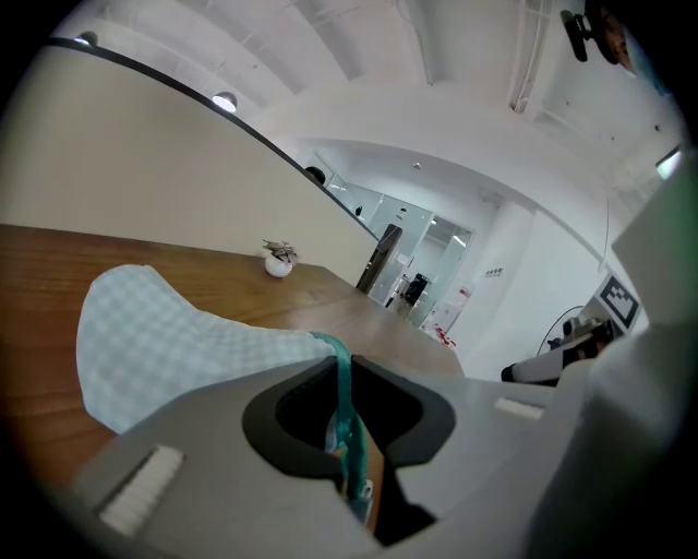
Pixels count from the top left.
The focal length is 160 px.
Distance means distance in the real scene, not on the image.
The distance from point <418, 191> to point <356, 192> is 5.0 ft.
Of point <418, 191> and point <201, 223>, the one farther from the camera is point <418, 191>.
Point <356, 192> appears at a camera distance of 12.7 ft.
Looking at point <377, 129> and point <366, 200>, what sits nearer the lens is point <377, 129>.
